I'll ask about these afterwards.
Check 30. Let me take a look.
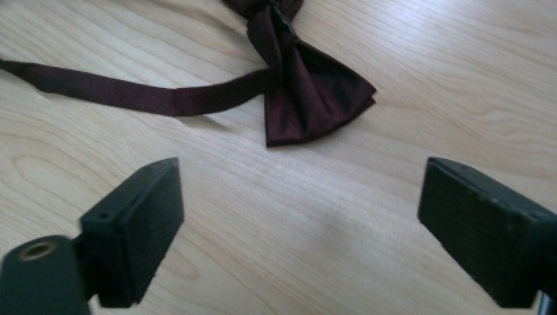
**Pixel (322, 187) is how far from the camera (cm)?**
The depth is 14.5 cm.

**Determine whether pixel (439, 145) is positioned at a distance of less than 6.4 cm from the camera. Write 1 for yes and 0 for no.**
0

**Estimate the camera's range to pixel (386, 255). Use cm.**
It's 13.9 cm away.

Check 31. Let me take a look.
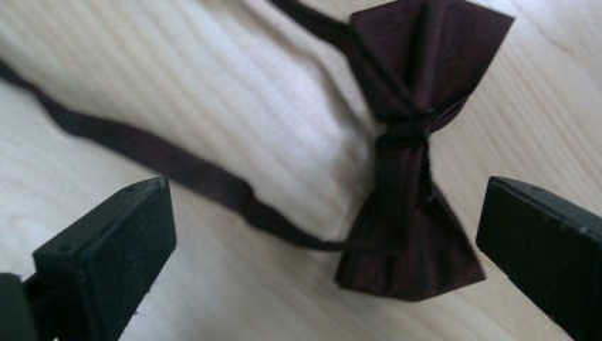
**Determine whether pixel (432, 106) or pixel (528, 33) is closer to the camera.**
Pixel (432, 106) is closer to the camera.

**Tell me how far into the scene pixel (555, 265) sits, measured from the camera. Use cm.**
6.8 cm from the camera.

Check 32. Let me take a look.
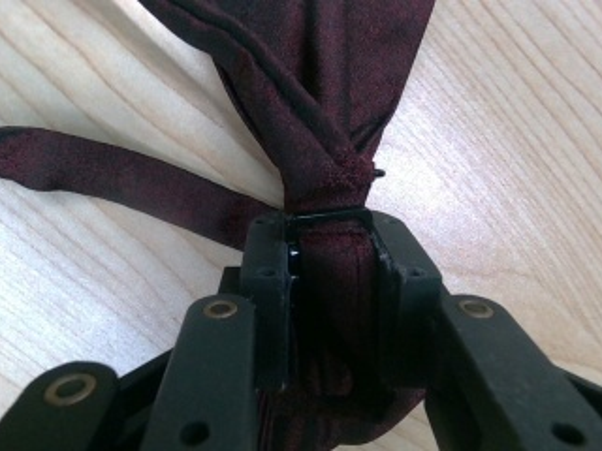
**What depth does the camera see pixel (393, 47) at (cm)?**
The depth is 8.7 cm.

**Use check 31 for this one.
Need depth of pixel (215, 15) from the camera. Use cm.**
11.7 cm, roughly.

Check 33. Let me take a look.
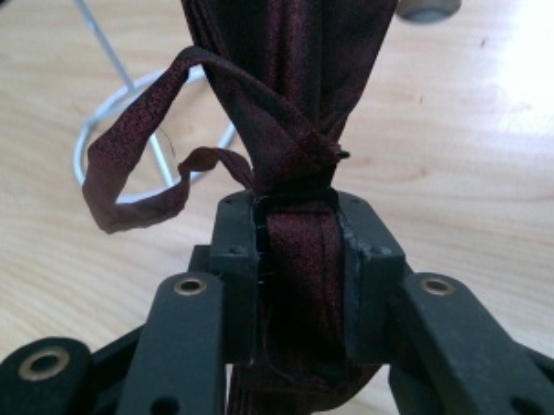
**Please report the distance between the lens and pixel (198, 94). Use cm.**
It's roughly 32.1 cm from the lens.

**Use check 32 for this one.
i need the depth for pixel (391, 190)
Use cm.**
Approximately 11.1 cm.

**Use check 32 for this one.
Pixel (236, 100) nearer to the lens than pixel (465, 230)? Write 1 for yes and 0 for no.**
1

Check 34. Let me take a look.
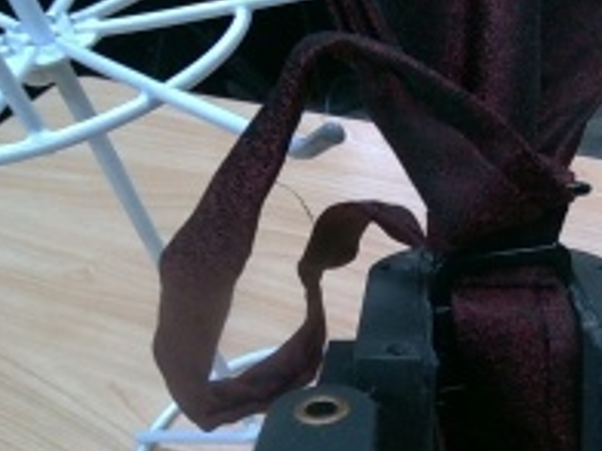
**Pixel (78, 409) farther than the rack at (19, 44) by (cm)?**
It's 18.1 cm farther away.

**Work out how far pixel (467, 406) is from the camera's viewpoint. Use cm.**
About 8.6 cm from the camera.

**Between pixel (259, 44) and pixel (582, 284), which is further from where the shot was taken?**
Pixel (259, 44) is farther.

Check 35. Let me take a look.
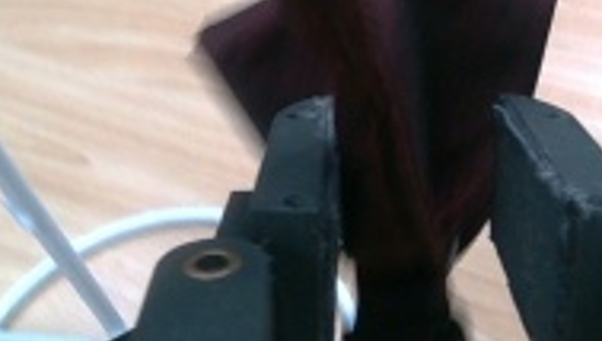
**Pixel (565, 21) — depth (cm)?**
It's about 29.9 cm away.

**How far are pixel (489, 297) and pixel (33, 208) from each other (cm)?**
It comes to 14.0 cm.

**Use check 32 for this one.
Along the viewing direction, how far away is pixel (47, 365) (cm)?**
Pixel (47, 365) sits about 10.8 cm away.

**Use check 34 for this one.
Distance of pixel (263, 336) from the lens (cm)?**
Somewhere near 36.2 cm.

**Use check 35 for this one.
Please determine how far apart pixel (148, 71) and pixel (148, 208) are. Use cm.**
Best guess: 8.0 cm.

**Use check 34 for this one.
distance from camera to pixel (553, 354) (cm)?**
8.0 cm.

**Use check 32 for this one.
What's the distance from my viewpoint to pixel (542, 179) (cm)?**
11.6 cm or so.

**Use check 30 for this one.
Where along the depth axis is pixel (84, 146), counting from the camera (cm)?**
It's roughly 14.2 cm from the lens.

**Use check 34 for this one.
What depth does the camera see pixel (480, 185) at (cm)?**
It's roughly 8.5 cm from the lens.

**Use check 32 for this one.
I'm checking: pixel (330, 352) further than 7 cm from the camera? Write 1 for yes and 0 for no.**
1

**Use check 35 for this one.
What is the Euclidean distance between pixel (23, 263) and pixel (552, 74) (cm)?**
Roughly 21.9 cm in a straight line.

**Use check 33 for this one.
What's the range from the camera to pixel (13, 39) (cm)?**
The camera is 46.3 cm from pixel (13, 39).

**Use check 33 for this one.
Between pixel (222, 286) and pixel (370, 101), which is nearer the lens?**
Pixel (222, 286) is in front.

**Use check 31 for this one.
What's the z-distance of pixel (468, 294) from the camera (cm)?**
14.7 cm, roughly.

